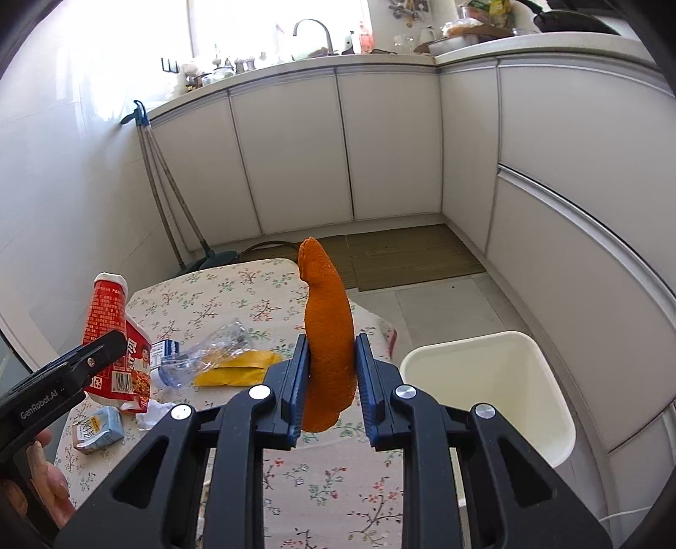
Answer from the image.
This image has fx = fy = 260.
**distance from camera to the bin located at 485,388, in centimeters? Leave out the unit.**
38.5

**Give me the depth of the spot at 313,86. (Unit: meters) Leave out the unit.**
0.748

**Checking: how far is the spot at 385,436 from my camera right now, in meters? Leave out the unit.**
0.061

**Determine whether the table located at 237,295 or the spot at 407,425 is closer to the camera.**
spot at 407,425

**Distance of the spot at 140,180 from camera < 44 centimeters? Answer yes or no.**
no

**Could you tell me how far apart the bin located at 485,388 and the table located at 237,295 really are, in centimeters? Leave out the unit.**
50.4

